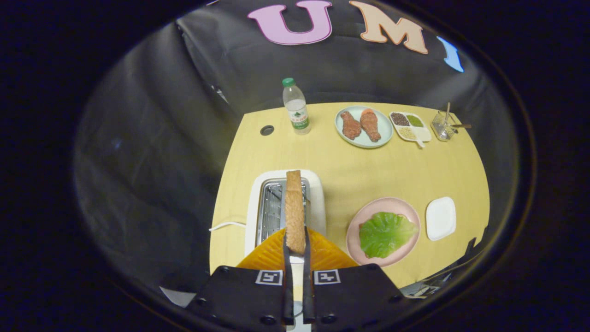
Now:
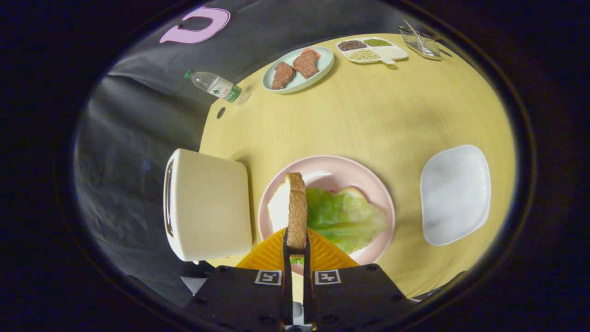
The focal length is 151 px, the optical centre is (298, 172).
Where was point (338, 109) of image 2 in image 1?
[391, 171]
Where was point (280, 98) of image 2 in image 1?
[349, 148]
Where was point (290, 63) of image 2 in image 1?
[356, 118]
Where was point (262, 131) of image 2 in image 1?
[333, 169]
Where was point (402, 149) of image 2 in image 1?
[419, 198]
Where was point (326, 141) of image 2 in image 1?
[384, 189]
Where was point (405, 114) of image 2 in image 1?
[422, 180]
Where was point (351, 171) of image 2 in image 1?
[401, 207]
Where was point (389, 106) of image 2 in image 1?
[416, 175]
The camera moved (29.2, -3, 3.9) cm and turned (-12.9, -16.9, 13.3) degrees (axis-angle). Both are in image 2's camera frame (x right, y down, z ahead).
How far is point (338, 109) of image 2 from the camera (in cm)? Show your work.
In image 1: (391, 171)
Lens distortion: too large to triangulate
Estimated depth ≈ 24.3 cm
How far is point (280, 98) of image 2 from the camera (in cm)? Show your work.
In image 1: (349, 148)
Lens distortion: too large to triangulate
Estimated depth ≈ 33.1 cm
